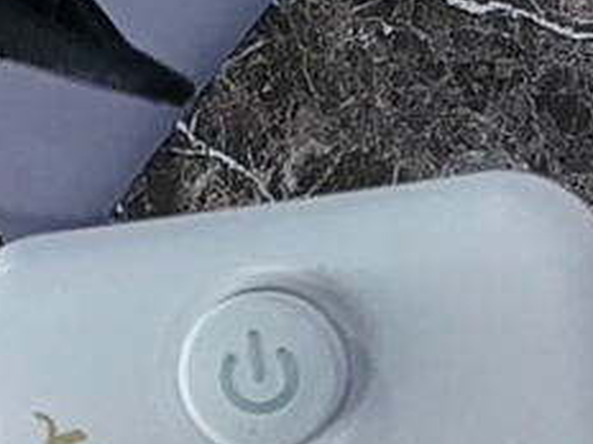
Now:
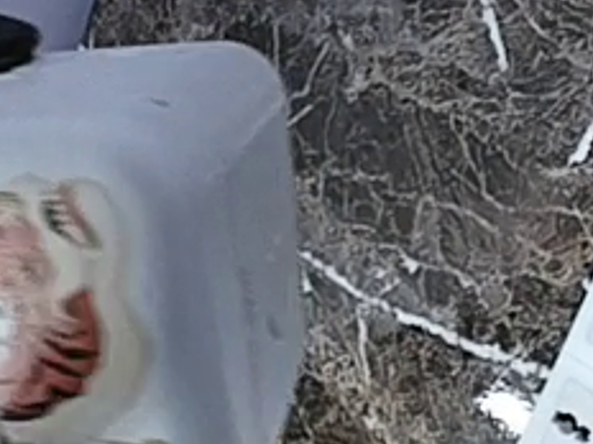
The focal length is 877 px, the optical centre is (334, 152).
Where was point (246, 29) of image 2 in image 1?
[366, 161]
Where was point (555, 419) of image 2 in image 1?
out of view
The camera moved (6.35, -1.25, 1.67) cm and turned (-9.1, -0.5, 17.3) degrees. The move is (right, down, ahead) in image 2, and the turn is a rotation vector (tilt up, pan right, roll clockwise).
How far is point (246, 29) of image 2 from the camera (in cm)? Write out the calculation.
Same point in image 1: (366, 161)
Lens distortion: small
Without the rotation = (366, 161) rotated by (9.1, 0.5, -17.3) degrees = (354, 12)
Shift in x = 354 - 246 = 108 px
Pixels from centre = 354 - 334 = 20 px
Depth = (focal length · move right - pixels from centre · move ahead) / shift = (877 · 6.35 - 20 · 1.67) / 108 = (5568.95 - 33.4) / 108 = 5535.55 / 108 = 51.3 cm
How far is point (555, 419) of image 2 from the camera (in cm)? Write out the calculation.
Same point in image 1: out of view, so can't triangulate
Estimated depth ≈ 31.4 cm
